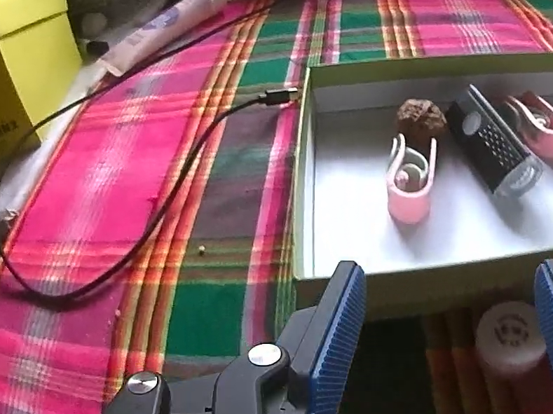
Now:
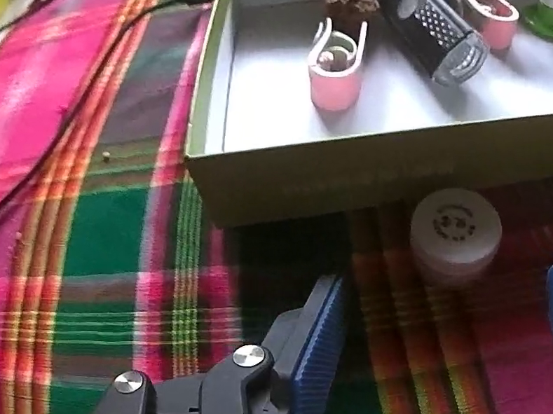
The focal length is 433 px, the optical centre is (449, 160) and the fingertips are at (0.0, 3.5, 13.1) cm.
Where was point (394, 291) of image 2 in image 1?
[460, 381]
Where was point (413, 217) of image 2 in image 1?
[478, 326]
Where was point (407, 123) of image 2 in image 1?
[472, 235]
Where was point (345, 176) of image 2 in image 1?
[422, 290]
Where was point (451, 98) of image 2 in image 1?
[510, 210]
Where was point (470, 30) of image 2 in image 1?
[528, 152]
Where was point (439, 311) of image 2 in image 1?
[496, 399]
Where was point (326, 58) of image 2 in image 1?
[402, 177]
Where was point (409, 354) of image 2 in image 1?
out of view
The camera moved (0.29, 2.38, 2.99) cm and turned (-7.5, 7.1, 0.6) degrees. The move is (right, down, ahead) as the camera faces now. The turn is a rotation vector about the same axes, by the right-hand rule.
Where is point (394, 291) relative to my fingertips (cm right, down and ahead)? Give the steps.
Same point in image 1: (460, 381)
Lens distortion: too large to triangulate
Depth by eye ≈ 12.9 cm
Right of the camera = (x − centre x) × depth ÷ focal length = (394 − 449) × 12.9 ÷ 433 = -1.6 cm
Down from the camera = (y − centre y) × depth ÷ focal length = (291 − 160) × 12.9 ÷ 433 = 3.9 cm
Offset = (right, down, depth) − fingertips = (-1.6, 3.9, 12.9) − (0.0, 3.5, 13.1) = (-1.6, 0.4, -0.2) cm
Would the fingertips close on that exact spot? yes
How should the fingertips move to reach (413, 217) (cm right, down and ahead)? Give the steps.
Same point in image 1: (478, 326)
Lens distortion: too large to triangulate
Depth by eye ≈ 12.6 cm
Right of the camera = (x − centre x) × depth ÷ focal length = (413 − 449) × 12.6 ÷ 433 = -1.0 cm
Down from the camera = (y − centre y) × depth ÷ focal length = (217 − 160) × 12.6 ÷ 433 = 1.7 cm
Offset = (right, down, depth) − fingertips = (-1.0, 1.7, 12.6) − (0.0, 3.5, 13.1) = (-1.0, -1.8, -0.5) cm
Would the fingertips close on that exact spot? no
